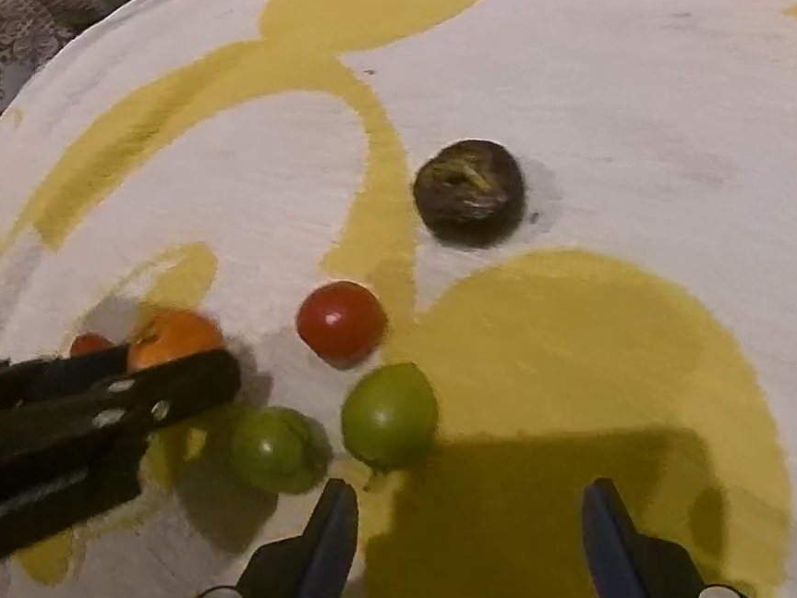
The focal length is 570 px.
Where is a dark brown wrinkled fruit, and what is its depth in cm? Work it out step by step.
Location: (469, 192)
Endpoints: (412, 193), (525, 193)
Size in the image = 525 − 412 = 113 px
True size ≈ 3.9 cm
Distance = focal length × true size / size in the image = 570 × 3.9 / 113 = 19.7 cm
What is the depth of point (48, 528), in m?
0.09
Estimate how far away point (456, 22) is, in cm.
24.0
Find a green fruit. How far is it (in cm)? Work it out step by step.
Location: (391, 417)
Endpoints: (380, 367), (399, 470)
Size in the image = √((399 − 380)² + (470 − 367)²) = 105 px
True size ≈ 3.1 cm
Distance = focal length × true size / size in the image = 570 × 3.1 / 105 = 16.8 cm
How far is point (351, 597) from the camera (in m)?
0.16
